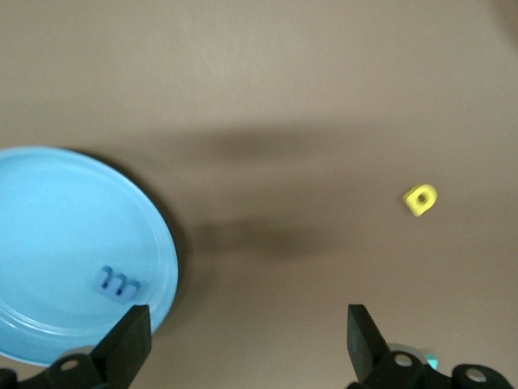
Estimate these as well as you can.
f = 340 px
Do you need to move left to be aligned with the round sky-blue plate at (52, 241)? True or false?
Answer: True.
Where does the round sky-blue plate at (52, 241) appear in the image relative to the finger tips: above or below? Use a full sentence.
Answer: The round sky-blue plate at (52, 241) appears above the finger tips in the image.
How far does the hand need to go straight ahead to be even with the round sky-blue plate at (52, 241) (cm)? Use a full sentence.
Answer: The forward offset of the round sky-blue plate at (52, 241) from the gripper's fingertips along the tool axis is 12.4 cm.
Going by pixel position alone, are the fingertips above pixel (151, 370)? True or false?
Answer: True.
